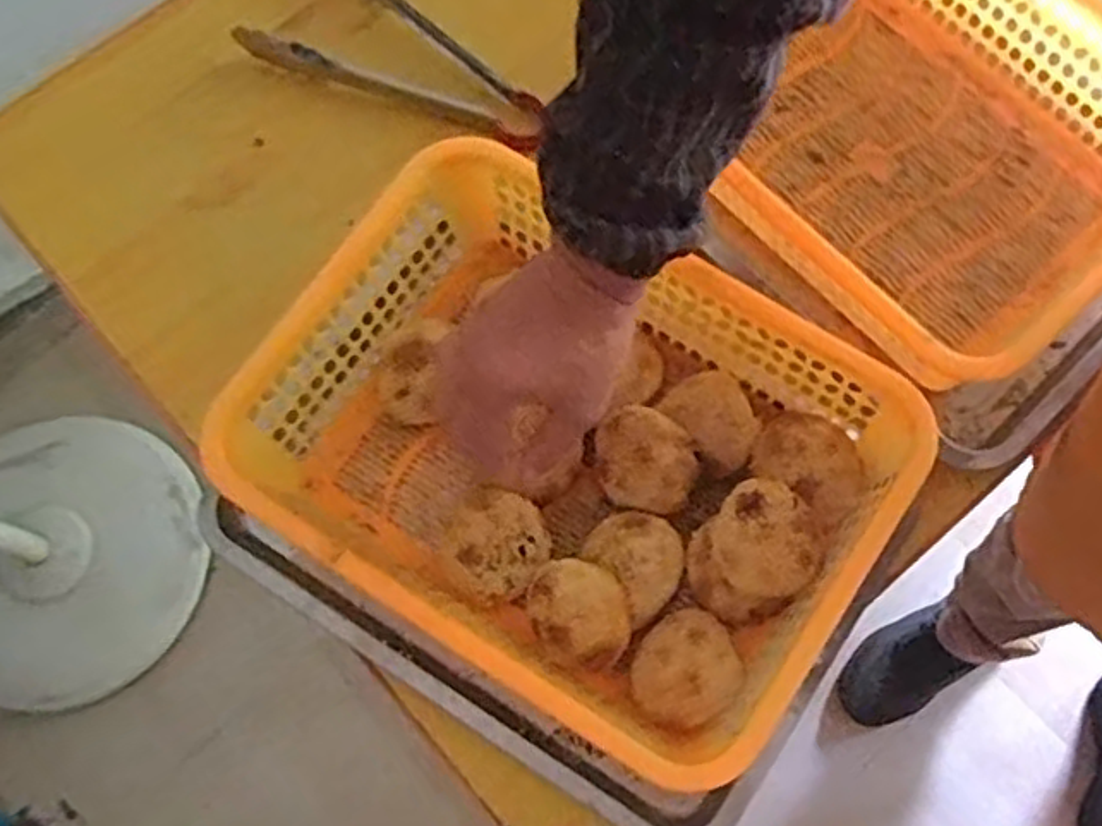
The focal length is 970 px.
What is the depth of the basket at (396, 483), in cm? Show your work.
Opposite edges: (311, 283), (842, 623)
Real size ~ 37.9 cm
Size in the image = sqrt((842 - 311)**2 + (623 - 283)**2) = 631 px
Depth = focal length * real size / size in the image = 970 * 37.9 / 631 = 58.3 cm
